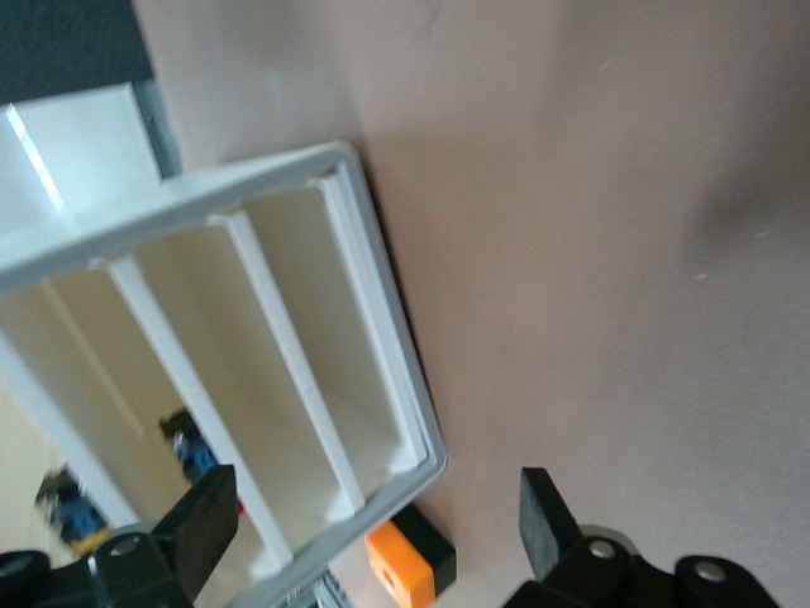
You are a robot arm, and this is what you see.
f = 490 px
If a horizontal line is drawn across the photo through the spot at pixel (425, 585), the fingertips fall above it.
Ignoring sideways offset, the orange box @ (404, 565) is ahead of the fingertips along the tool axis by 31 centimeters.
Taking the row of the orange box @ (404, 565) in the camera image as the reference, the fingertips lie above it.
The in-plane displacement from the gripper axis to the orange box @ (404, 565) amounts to 1 centimeter right and 22 centimeters down.
